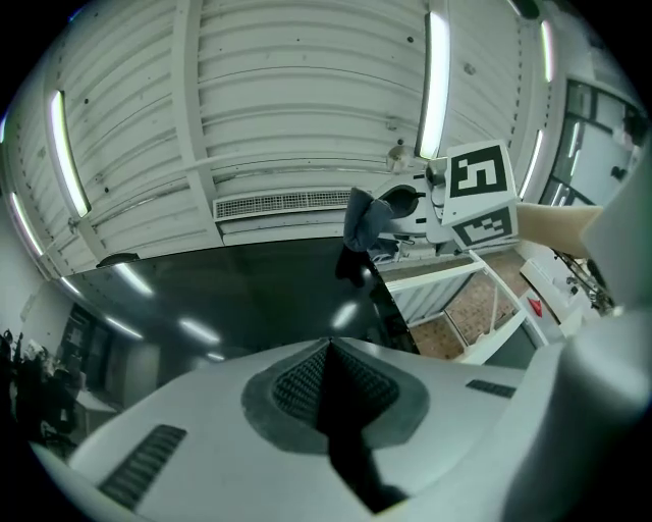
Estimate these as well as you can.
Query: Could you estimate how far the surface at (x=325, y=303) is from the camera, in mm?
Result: 152 millimeters.
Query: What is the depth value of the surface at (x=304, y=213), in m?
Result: 1.156 meters.
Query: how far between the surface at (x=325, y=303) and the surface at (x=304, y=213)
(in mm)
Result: 1103 millimeters.
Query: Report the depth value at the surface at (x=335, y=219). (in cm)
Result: 123.9 centimeters.
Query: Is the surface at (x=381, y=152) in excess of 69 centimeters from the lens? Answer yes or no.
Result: Yes.
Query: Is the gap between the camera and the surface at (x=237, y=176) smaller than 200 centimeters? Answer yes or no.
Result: Yes.
